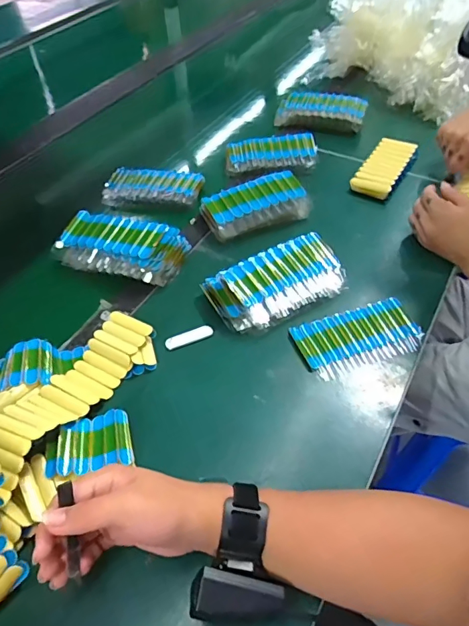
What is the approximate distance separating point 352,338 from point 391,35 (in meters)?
0.69

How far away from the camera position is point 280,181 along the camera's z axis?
0.70 meters

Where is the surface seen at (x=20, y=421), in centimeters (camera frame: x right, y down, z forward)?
(-21.2, 10.7, 44.1)

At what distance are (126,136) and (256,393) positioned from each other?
5.739ft

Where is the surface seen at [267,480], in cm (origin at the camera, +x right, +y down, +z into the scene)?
(3.5, 17.5, 46.6)

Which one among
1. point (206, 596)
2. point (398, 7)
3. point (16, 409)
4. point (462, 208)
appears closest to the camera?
point (206, 596)

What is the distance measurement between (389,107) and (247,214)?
1.605ft

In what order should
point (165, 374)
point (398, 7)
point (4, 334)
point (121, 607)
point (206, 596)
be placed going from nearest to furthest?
point (206, 596) → point (121, 607) → point (165, 374) → point (4, 334) → point (398, 7)

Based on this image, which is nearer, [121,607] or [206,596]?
[206,596]

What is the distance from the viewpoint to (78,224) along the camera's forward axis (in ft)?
2.16

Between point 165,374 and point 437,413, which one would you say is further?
point 437,413

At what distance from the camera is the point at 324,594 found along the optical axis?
358mm

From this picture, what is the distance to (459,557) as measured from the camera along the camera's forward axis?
13.14 inches

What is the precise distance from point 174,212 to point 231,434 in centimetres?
39.7

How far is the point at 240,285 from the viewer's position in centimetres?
57.1

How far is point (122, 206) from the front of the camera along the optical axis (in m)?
0.76

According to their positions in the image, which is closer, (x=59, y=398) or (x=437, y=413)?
(x=59, y=398)

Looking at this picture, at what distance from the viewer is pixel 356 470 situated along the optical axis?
45.4 cm

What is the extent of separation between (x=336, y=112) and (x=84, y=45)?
159.1 centimetres

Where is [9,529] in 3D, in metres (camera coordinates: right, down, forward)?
(-0.204, 0.196, 0.403)

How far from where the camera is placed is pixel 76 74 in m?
2.07

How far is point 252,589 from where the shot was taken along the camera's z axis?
34.3 centimetres

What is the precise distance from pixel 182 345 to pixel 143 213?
0.999 ft
